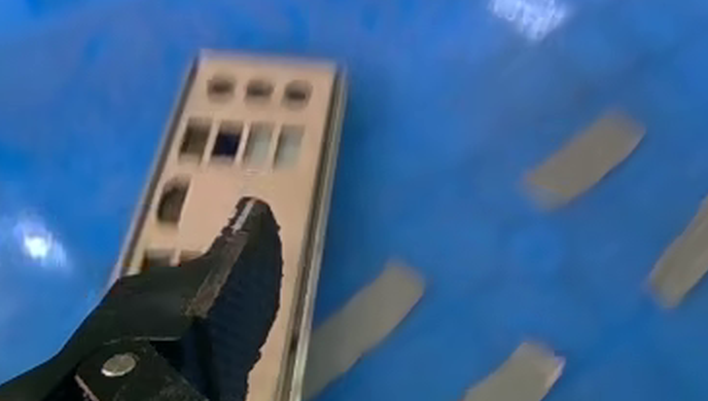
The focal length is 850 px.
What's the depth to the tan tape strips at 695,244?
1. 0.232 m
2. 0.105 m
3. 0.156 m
1.
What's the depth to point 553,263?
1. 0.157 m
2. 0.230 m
2.
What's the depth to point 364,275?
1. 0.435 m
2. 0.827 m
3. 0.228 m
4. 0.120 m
3.
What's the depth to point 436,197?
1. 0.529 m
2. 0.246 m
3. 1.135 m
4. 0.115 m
2.
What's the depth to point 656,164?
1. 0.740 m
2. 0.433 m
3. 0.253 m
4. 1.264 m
3.
